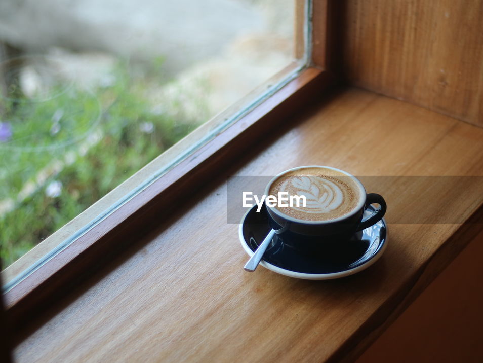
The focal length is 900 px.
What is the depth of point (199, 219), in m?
0.922
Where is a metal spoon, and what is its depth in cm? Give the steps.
Position in the image: (259, 252)
Opposite edges: (247, 270), (275, 229)
Span in pixels = √((275 - 247)² + (270 - 229)²) = 50 px
Real span ≈ 4.5 cm
Depth = focal length · real span / span in pixels = 900 · 4.5 / 50 = 81.0 cm
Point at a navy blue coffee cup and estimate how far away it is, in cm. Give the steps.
Position in the image: (330, 226)
Opposite edges: (272, 226), (386, 208)
Span in pixels = √((386 - 272)² + (226 - 208)²) = 115 px
Real span ≈ 10.7 cm
Depth = focal length · real span / span in pixels = 900 · 10.7 / 115 = 83.7 cm
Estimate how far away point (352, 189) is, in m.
0.858
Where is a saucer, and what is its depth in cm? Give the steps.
Position in the image: (312, 261)
Opposite edges: (241, 243), (379, 256)
Span in pixels = √((379 - 241)² + (256 - 243)²) = 139 px
Real span ≈ 13.1 cm
Depth = focal length · real span / span in pixels = 900 · 13.1 / 139 = 84.8 cm
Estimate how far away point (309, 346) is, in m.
0.795
